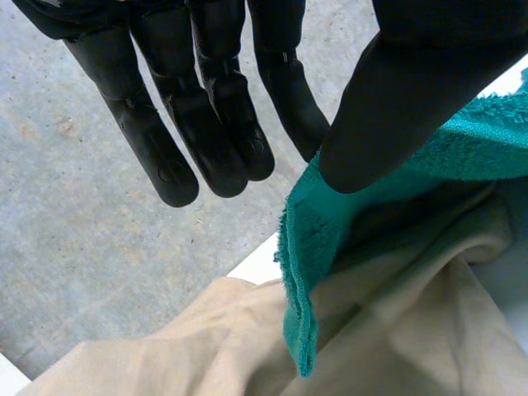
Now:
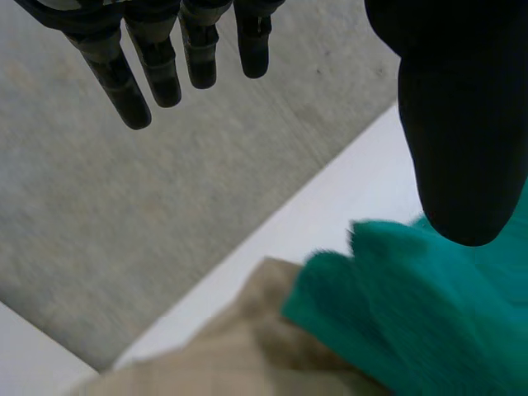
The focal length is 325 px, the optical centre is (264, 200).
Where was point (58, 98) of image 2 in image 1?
[59, 150]
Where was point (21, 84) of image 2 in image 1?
[29, 138]
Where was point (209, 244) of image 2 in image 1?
[186, 284]
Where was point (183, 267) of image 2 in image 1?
[160, 306]
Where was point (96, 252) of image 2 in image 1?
[78, 289]
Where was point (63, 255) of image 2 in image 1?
[47, 290]
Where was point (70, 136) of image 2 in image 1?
[65, 182]
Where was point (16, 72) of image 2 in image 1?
[26, 128]
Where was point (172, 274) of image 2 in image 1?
[149, 312]
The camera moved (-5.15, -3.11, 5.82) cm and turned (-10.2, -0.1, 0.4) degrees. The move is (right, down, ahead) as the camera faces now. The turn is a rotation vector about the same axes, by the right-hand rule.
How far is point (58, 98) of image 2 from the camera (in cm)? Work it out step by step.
Match in image 1: (59, 150)
Lens distortion: small
Without the rotation = (59, 150) rotated by (10.2, 0.1, -0.4) degrees = (50, 90)
Parallax in x = 50 - 58 = -8 px, too small to triangulate
Depth: about 49.5 cm
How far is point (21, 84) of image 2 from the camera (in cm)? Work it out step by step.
Match in image 1: (29, 138)
Lens distortion: small
Without the rotation = (29, 138) rotated by (10.2, 0.1, -0.4) degrees = (17, 77)
Parallax in y = 77 - 84 = -7 px, too small to triangulate
Depth: about 47.7 cm
